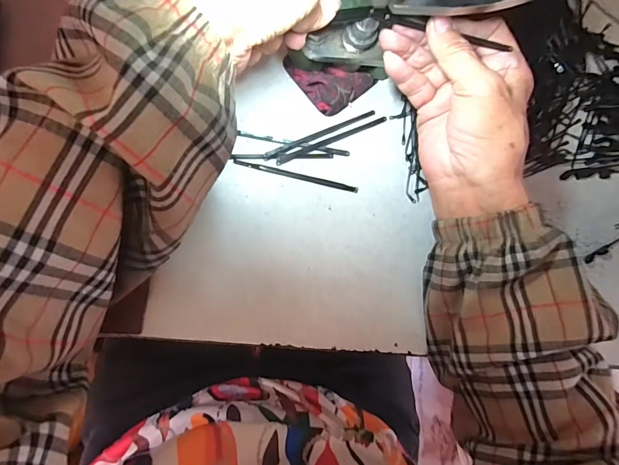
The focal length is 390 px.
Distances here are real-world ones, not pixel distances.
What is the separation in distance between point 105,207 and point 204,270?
0.116 metres

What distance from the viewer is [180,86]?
0.504ft

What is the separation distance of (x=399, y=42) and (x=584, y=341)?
212mm

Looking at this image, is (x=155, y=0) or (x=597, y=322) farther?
(x=597, y=322)

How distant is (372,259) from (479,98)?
5.34 inches

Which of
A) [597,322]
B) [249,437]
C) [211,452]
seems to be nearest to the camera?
[597,322]

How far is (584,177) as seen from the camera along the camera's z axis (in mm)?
356

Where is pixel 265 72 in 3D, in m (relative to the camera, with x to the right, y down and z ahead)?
(-0.036, -0.130, 0.308)

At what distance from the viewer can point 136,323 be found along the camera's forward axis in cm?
27.3

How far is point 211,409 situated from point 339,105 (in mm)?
288

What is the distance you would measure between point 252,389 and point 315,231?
0.177 metres

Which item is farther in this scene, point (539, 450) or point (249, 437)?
point (249, 437)

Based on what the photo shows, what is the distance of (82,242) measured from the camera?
172mm

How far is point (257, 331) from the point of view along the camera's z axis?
29.0 cm

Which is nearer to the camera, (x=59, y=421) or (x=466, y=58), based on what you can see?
(x=59, y=421)

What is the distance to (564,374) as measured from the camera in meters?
0.252

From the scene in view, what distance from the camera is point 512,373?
26.9cm

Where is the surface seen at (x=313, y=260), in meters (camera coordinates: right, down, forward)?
(0.002, 0.021, 0.301)

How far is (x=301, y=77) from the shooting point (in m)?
0.314

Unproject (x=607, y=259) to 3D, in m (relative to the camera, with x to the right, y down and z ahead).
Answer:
(0.253, 0.022, 0.357)

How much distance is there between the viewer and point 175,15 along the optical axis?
162mm

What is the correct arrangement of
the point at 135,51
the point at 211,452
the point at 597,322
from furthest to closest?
the point at 211,452 > the point at 597,322 > the point at 135,51

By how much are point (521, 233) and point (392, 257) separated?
0.310ft
